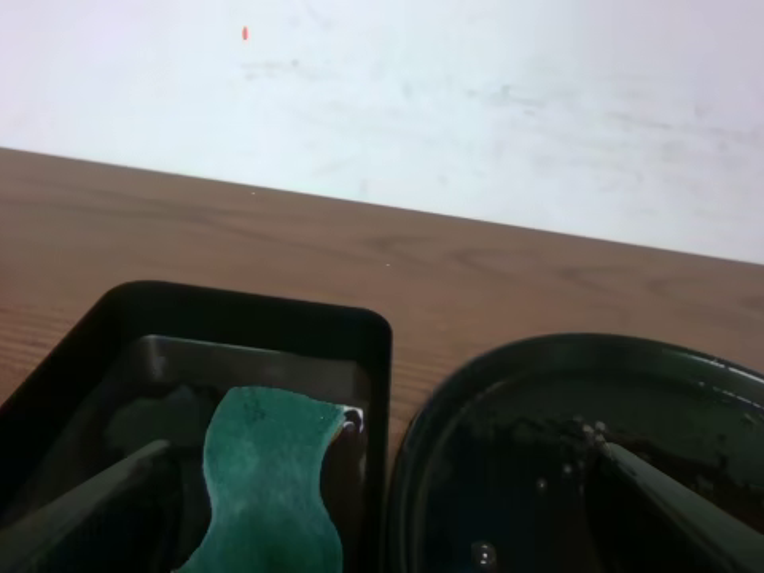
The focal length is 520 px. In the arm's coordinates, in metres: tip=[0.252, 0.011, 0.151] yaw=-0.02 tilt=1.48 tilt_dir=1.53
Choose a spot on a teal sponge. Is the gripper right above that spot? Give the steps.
Teal sponge: at (271, 476)
Going straight down, the gripper lands: below the image
Error right in the image ~ -0.036 m
Error up in the image ~ 0.097 m
Image right, in the arm's axes = (cos(yaw), sin(yaw)) = (cos(-0.02), sin(-0.02)) = (1.000, -0.020)
Image up, in the arm's axes = (-sin(yaw), cos(yaw)) = (0.020, 1.000)
Move = error right * image right + error up * image up = -0.036 * (1.000, -0.020) + 0.097 * (0.020, 1.000) = (-0.034, 0.098) m
New position = tip + move = (0.252, 0.011) + (-0.034, 0.098) = (0.218, 0.109) m
Distance to move = sqrt((-0.034)**2 + 0.098**2) = 0.104 m
Lined up (within 0.02 m)? 0.104 >= 0.02, so no
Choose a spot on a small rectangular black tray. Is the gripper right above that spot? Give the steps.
Small rectangular black tray: at (255, 303)
Going straight down, the gripper lands: below the image
Error right in the image ~ -0.072 m
Error up in the image ~ 0.228 m
Image right, in the arm's axes = (cos(yaw), sin(yaw)) = (cos(-0.02), sin(-0.02)) = (1.000, -0.020)
Image up, in the arm's axes = (-sin(yaw), cos(yaw)) = (0.020, 1.000)
Move = error right * image right + error up * image up = -0.072 * (1.000, -0.020) + 0.228 * (0.020, 1.000) = (-0.067, 0.229) m
New position = tip + move = (0.252, 0.011) + (-0.067, 0.229) = (0.185, 0.240) m
Distance to move = sqrt((-0.067)**2 + 0.229**2) = 0.239 m
Lined up (within 0.02 m)? 0.239 >= 0.02, so no
